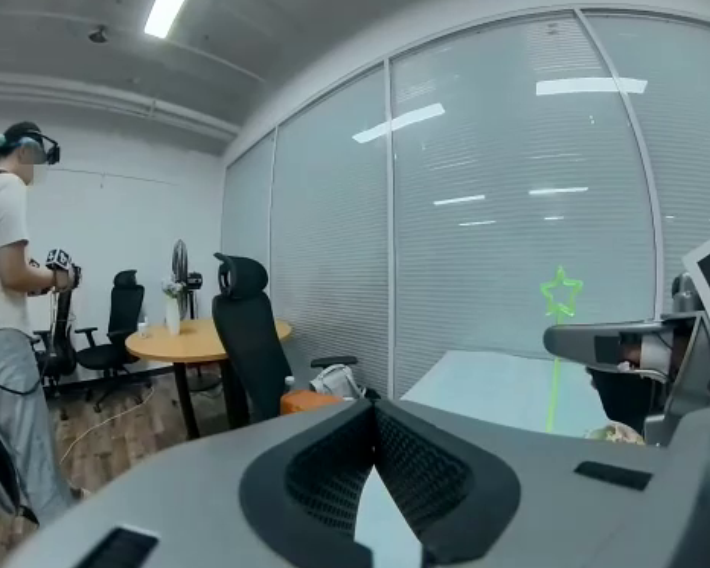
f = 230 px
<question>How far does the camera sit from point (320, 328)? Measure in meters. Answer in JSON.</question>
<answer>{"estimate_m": 1.462}</answer>
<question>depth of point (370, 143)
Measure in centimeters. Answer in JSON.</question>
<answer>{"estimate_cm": 119.4}</answer>
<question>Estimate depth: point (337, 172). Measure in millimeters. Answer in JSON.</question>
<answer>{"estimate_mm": 1359}</answer>
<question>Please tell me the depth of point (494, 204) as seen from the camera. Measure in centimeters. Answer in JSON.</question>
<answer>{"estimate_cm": 81.9}</answer>
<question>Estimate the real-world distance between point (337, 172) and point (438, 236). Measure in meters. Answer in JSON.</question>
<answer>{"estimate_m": 0.781}</answer>
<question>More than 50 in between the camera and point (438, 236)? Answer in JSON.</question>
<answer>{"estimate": false}</answer>
